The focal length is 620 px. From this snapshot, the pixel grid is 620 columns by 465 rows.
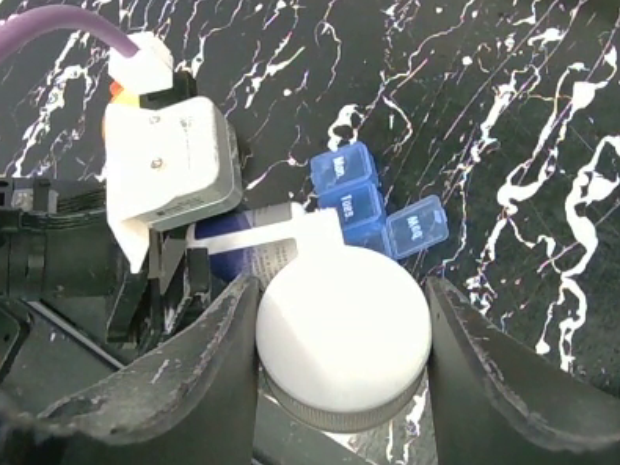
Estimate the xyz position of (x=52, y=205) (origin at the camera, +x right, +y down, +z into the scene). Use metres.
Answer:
(-0.115, -0.013, 0.282)

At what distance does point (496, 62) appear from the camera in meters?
0.392

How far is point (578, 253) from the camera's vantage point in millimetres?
339

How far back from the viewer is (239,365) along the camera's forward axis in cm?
11.3

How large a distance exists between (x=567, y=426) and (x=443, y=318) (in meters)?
0.048

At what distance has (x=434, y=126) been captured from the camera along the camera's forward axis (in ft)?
1.312

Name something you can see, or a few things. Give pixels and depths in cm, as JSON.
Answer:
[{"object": "pill box", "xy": [355, 200], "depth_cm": 38.5}]

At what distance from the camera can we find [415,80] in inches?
16.33

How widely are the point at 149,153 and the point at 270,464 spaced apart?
0.802 ft

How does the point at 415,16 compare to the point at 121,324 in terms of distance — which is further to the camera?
the point at 415,16

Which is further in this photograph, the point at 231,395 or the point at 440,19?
the point at 440,19

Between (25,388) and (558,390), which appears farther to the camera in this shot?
(25,388)

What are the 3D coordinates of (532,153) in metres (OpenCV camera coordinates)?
(0.136, -0.048, 0.366)

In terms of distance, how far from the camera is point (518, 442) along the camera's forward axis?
0.237 feet

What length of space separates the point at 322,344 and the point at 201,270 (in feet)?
0.543

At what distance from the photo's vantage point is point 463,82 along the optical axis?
1.308ft

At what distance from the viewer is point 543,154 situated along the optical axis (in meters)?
0.363

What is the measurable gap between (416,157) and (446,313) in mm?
289
